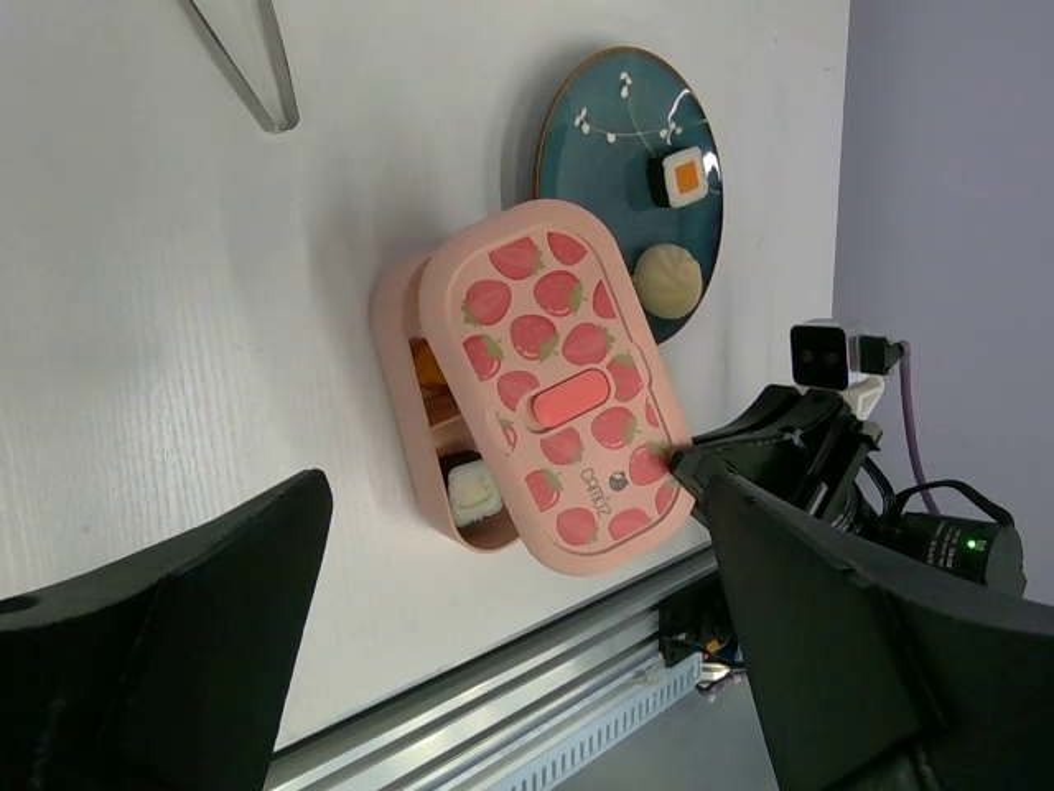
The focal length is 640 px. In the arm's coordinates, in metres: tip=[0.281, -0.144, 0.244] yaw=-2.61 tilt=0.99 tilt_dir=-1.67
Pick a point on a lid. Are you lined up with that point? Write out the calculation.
Lid: pixel (532, 317)
Spot straight below the gripper: (214, 393)
Gap right in the image ~ 0.108 m
Gap up in the image ~ 0.038 m
Image right, in the arm's axes = (cos(yaw), sin(yaw)) = (cos(-2.61), sin(-2.61)) = (-0.862, -0.507)
Image up, in the arm's axes = (-sin(yaw), cos(yaw)) = (0.507, -0.862)
Move = gap right * image right + gap up * image up = 0.108 * (-0.862, -0.507) + 0.038 * (0.507, -0.862) = (-0.074, -0.088) m
Goal = tip + move = (0.281, -0.144) + (-0.074, -0.088) = (0.207, -0.232) m
Distance to move = sqrt((-0.074)**2 + (-0.088)**2) = 0.115 m
Lined up (within 0.02 m)? 0.115 >= 0.02, so no
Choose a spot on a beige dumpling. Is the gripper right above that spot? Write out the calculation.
Beige dumpling: pixel (667, 276)
Spot straight below the gripper: (214, 393)
Gap right in the image ~ 0.312 m
Gap up in the image ~ 0.072 m
Image right, in the arm's axes = (cos(yaw), sin(yaw)) = (cos(-2.61), sin(-2.61)) = (-0.862, -0.507)
Image up, in the arm's axes = (-sin(yaw), cos(yaw)) = (0.507, -0.862)
Move = gap right * image right + gap up * image up = 0.312 * (-0.862, -0.507) + 0.072 * (0.507, -0.862) = (-0.232, -0.220) m
Goal = tip + move = (0.281, -0.144) + (-0.232, -0.220) = (0.049, -0.364) m
Distance to move = sqrt((-0.232)**2 + (-0.220)**2) = 0.320 m
Lined up (within 0.02 m)? 0.320 >= 0.02, so no
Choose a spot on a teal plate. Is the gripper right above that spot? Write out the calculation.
Teal plate: pixel (623, 111)
Spot straight below the gripper: (214, 393)
Gap right in the image ~ 0.287 m
Gap up in the image ~ 0.192 m
Image right, in the arm's axes = (cos(yaw), sin(yaw)) = (cos(-2.61), sin(-2.61)) = (-0.862, -0.507)
Image up, in the arm's axes = (-sin(yaw), cos(yaw)) = (0.507, -0.862)
Move = gap right * image right + gap up * image up = 0.287 * (-0.862, -0.507) + 0.192 * (0.507, -0.862) = (-0.150, -0.311) m
Goal = tip + move = (0.281, -0.144) + (-0.150, -0.311) = (0.131, -0.455) m
Distance to move = sqrt((-0.150)**2 + (-0.311)**2) = 0.345 m
Lined up (within 0.02 m)? 0.345 >= 0.02, so no
